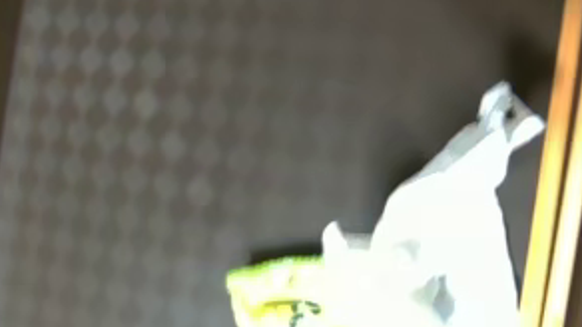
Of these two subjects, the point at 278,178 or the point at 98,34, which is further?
the point at 98,34

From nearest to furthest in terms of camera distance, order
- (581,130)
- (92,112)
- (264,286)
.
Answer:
(581,130) < (264,286) < (92,112)

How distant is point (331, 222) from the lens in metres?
0.266

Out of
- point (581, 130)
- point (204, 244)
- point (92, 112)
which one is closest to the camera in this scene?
point (581, 130)

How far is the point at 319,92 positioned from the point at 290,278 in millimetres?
77

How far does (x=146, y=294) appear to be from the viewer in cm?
29.5

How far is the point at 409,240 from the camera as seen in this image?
0.209 meters

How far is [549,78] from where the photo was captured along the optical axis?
23.9 cm

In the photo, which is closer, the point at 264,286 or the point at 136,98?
the point at 264,286

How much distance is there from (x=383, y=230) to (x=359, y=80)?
0.077 meters

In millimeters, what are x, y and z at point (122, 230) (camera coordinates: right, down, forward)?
(-79, 31, 302)

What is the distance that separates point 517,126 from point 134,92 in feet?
0.571

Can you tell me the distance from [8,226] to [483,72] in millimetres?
239

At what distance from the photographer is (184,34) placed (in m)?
0.295

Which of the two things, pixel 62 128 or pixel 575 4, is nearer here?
pixel 575 4

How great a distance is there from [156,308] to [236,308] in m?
0.046

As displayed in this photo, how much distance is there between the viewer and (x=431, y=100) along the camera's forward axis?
10.00 inches

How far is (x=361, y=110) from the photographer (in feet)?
0.865

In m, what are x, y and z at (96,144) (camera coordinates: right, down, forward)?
(-0.093, -0.009, 0.309)

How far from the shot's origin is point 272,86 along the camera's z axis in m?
0.278

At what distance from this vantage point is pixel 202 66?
291mm

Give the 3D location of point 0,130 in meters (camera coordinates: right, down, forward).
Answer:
(-0.149, -0.017, 0.330)

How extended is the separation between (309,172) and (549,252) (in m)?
0.097
